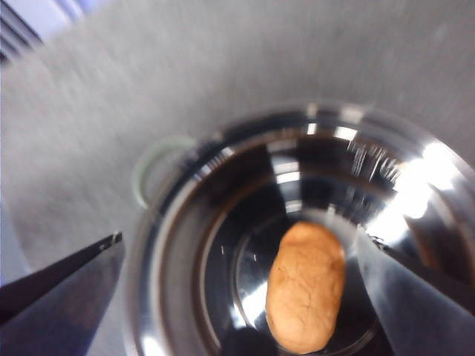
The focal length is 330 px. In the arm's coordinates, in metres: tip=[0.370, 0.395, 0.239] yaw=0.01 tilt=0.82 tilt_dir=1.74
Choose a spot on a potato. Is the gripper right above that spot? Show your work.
Potato: at (306, 282)
Where the gripper would land: (268, 283)
Error right in the image: about 0.027 m
Error up in the image: about 0.000 m
Image right, in the arm's axes = (cos(yaw), sin(yaw)) = (cos(0.01), sin(0.01)) = (1.000, 0.010)
Image up, in the arm's axes = (-sin(yaw), cos(yaw)) = (-0.010, 1.000)
Move = error right * image right + error up * image up = 0.027 * (1.000, 0.010) + 0.000 * (-0.010, 1.000) = (0.027, 0.000) m
Target = tip + move = (0.370, 0.395) + (0.027, 0.000) = (0.397, 0.395) m
Length of the move = sqrt(0.027^2 + 0.000^2) = 0.027 m
Lined up (within 0.02 m)? 0.027 >= 0.02, so no
